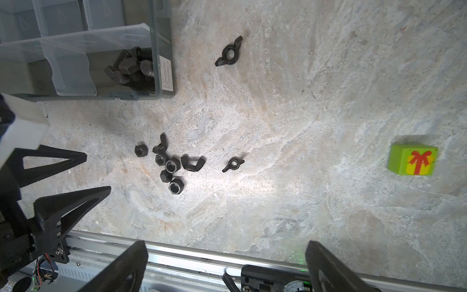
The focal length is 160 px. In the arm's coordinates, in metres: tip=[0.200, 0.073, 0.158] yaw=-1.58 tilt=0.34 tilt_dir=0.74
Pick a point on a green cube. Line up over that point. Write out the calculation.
Green cube: at (414, 162)
Going straight down, the gripper lands at: (252, 167)
Gap right in the image ≈ 0.172 m
Gap up in the image ≈ 0.027 m
Image right, in the arm's axes = (cos(yaw), sin(yaw)) = (cos(-1.58), sin(-1.58)) = (-0.009, -1.000)
Image up, in the arm's axes = (-sin(yaw), cos(yaw)) = (1.000, -0.009)
Move = gap right * image right + gap up * image up = 0.172 * (-0.009, -1.000) + 0.027 * (1.000, -0.009) = (0.025, -0.172) m
Target = tip + move = (0.200, 0.073) + (0.025, -0.172) = (0.225, -0.099) m
Distance to move = sqrt(0.025^2 + (-0.172)^2) = 0.174 m
Lined up before the move (within 0.02 m)? 0.174 >= 0.02, so no
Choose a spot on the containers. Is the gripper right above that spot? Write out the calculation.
Containers: at (157, 50)
Going straight down, the gripper lands at: (252, 167)
Gap right in the image ≈ -0.109 m
Gap up in the image ≈ 0.138 m
Image right, in the arm's axes = (cos(yaw), sin(yaw)) = (cos(-1.58), sin(-1.58)) = (-0.009, -1.000)
Image up, in the arm's axes = (-sin(yaw), cos(yaw)) = (1.000, -0.009)
Move = gap right * image right + gap up * image up = -0.109 * (-0.009, -1.000) + 0.138 * (1.000, -0.009) = (0.139, 0.108) m
Target = tip + move = (0.200, 0.073) + (0.139, 0.108) = (0.339, 0.181) m
Distance to move = sqrt(0.139^2 + 0.108^2) = 0.176 m
Lined up (within 0.02 m)? 0.176 >= 0.02, so no
